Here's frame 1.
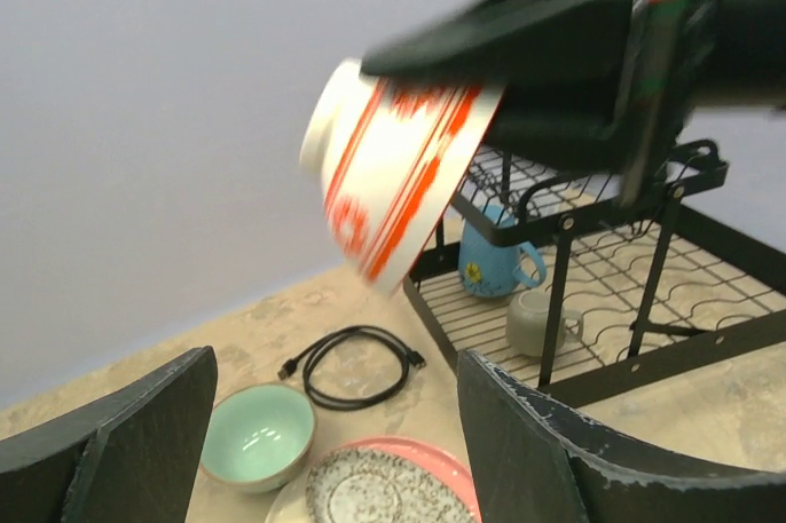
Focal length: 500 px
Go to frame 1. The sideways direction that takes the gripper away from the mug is left.
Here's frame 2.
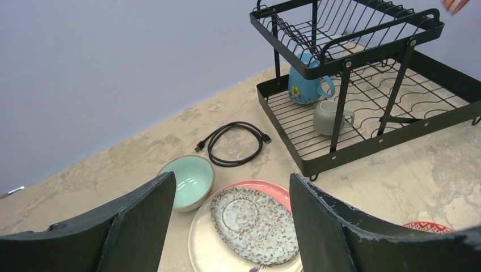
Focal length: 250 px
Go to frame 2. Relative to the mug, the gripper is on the left.
